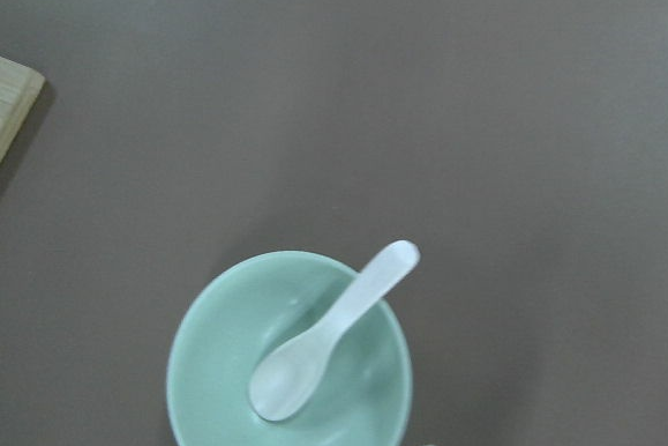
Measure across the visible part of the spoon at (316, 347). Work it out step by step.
Physical size ≈ 13.3 cm
Edges: (254, 410), (415, 249)
Apparent size = √((415 − 254)² + (410 − 249)²) = 228 px
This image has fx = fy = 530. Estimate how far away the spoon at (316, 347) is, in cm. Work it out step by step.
Distance = focal length × physical size ÷ apparent size = 530 × 13.3 ÷ 228 = 30.9 cm
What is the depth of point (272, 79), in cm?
37.9
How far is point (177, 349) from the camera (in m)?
0.29
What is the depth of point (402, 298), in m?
0.32
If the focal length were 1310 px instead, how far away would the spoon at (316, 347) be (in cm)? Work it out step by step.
Distance = focal length × physical size ÷ apparent size = 1310 × 13.3 ÷ 228 = 76.4 cm
